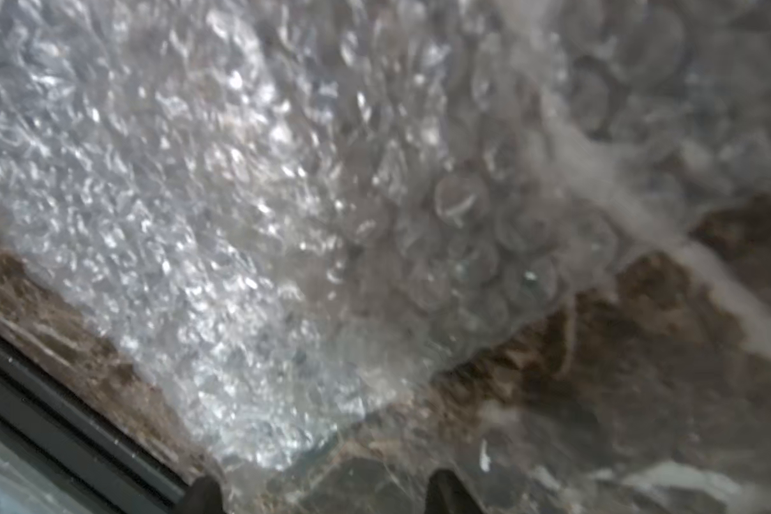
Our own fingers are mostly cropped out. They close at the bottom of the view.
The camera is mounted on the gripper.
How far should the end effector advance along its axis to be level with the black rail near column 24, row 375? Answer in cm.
5 cm forward.

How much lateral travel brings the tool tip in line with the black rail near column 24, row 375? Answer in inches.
4 in to the left, roughly.

